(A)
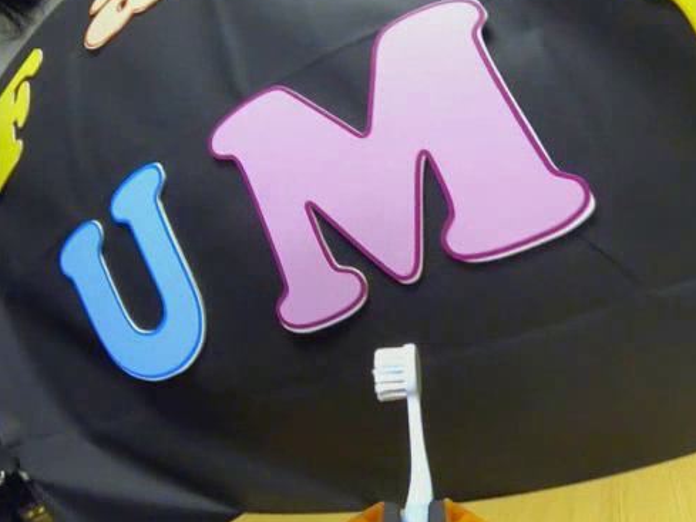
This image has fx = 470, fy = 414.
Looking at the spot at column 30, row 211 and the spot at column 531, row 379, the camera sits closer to the spot at column 531, row 379.
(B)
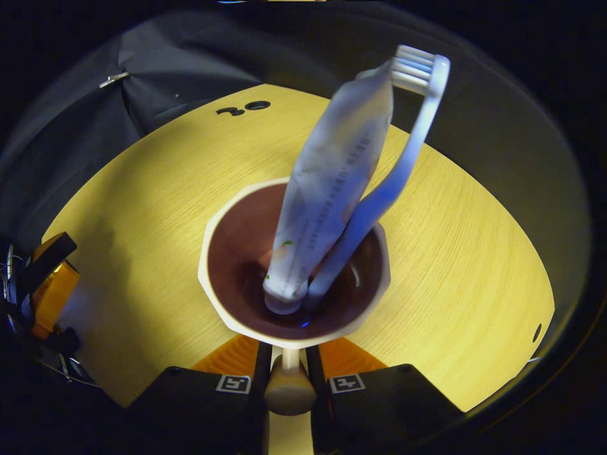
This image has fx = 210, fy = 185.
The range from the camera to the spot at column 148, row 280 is 0.173 m.
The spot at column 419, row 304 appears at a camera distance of 0.168 m.
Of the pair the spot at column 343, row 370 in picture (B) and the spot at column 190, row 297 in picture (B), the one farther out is the spot at column 190, row 297 in picture (B).
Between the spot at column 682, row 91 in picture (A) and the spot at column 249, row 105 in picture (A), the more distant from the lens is the spot at column 249, row 105 in picture (A).
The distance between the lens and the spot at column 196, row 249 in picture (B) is 0.195 m.
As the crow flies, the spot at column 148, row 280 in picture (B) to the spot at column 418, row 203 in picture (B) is 0.342 m.
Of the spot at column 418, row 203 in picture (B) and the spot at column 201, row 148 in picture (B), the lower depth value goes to the spot at column 418, row 203 in picture (B).
